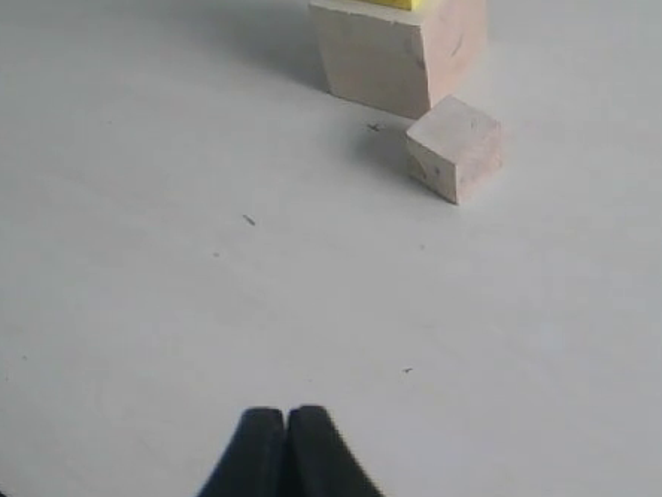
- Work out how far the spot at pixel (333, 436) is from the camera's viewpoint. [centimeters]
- 10.5 centimeters.
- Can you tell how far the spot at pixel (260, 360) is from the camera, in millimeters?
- 419 millimeters.
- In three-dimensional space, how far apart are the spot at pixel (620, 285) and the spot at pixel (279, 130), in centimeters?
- 24.6 centimeters.
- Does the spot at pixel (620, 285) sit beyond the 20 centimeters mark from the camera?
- Yes.
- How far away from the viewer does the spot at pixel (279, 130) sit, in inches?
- 20.5 inches.
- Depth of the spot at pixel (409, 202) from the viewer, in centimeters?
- 46.1 centimeters.
